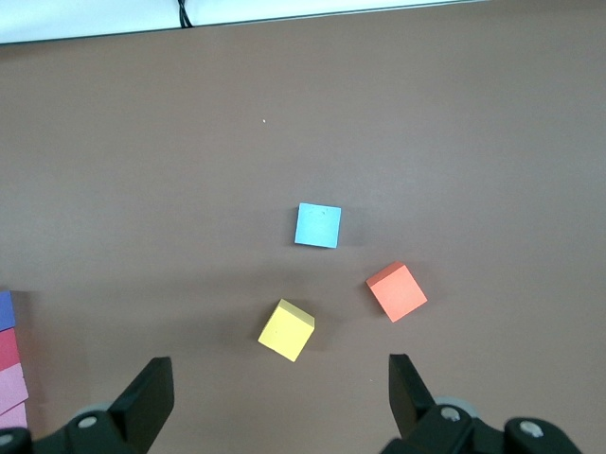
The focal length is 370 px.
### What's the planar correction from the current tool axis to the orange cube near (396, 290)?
14.7 cm to the right, 7.5 cm down

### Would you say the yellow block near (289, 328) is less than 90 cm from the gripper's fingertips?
yes

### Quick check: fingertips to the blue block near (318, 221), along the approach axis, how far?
approximately 37.4 cm

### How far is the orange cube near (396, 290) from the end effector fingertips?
approximately 40.1 cm

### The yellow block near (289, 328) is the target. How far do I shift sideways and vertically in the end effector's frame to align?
0.9 cm to the left, 12.8 cm down

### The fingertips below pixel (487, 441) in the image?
no

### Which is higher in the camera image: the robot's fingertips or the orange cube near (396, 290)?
the orange cube near (396, 290)

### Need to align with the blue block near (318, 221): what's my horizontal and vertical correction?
3.3 cm to the right, 2.6 cm up

